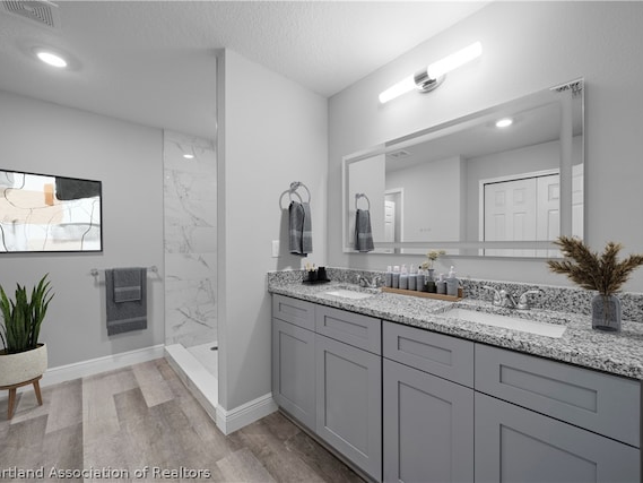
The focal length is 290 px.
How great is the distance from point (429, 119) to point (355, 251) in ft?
3.46

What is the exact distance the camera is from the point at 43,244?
99.2 inches

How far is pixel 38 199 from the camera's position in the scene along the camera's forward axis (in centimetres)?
250

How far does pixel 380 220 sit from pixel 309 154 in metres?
0.81

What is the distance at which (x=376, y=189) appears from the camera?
6.88 feet

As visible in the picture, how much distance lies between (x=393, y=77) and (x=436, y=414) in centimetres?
202

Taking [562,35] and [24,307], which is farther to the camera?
[24,307]

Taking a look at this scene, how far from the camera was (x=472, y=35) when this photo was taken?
1.58 metres

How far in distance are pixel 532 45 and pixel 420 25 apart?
2.04ft

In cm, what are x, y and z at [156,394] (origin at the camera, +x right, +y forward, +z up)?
(-131, 235, -122)

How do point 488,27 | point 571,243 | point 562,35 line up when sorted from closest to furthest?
point 571,243, point 562,35, point 488,27

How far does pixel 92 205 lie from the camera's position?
108 inches

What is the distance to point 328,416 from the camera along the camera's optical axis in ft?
5.23

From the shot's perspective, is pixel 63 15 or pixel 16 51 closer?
pixel 63 15

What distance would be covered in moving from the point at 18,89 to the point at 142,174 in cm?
101

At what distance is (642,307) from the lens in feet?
3.50

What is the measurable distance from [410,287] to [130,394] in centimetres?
235

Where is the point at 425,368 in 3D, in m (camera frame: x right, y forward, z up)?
(0.42, 1.14, -0.51)

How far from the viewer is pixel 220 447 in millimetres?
1720

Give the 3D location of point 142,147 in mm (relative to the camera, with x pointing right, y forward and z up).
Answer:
(-1829, 3040, 965)

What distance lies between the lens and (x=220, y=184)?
6.27ft

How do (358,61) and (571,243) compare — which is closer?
(571,243)

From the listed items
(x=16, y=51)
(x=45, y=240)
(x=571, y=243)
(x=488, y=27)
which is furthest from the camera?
(x=45, y=240)
